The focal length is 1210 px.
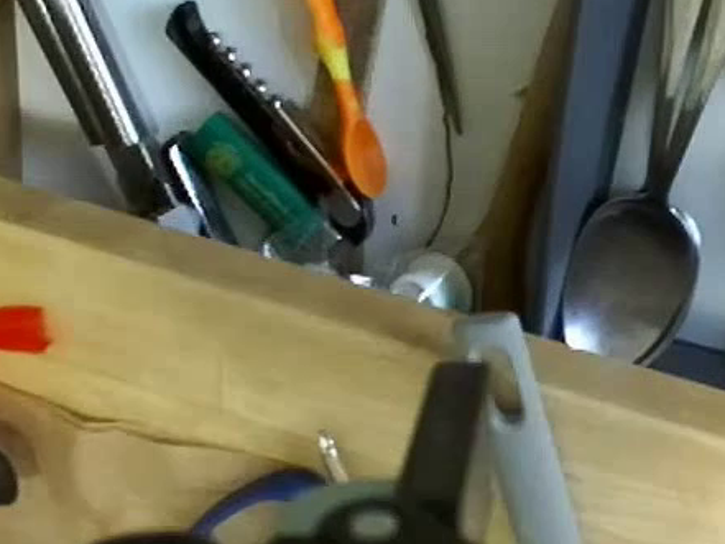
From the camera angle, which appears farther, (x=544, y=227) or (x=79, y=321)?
(x=544, y=227)

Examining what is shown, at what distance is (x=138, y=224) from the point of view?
40.0 centimetres

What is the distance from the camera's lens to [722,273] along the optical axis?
509mm

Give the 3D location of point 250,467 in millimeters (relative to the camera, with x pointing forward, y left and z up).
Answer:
(401, 35, -63)

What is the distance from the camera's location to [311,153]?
1.801 ft

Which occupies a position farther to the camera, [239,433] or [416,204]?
[416,204]

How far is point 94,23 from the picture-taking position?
1.800 feet

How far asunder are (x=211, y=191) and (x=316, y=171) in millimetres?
59

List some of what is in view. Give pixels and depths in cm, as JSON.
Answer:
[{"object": "probable centre-frame spoon", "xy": [615, 278], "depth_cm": 50.7}]

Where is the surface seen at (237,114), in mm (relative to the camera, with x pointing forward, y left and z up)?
(564, 54, 71)

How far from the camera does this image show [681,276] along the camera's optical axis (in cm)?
50.0

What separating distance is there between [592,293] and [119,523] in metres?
0.210

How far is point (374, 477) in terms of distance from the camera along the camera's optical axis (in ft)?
1.264

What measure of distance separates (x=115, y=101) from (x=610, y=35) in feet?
0.740

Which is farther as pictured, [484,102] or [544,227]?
[484,102]

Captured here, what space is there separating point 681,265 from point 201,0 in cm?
24.1

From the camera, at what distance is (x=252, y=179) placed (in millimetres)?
568

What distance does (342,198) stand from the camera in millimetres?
553
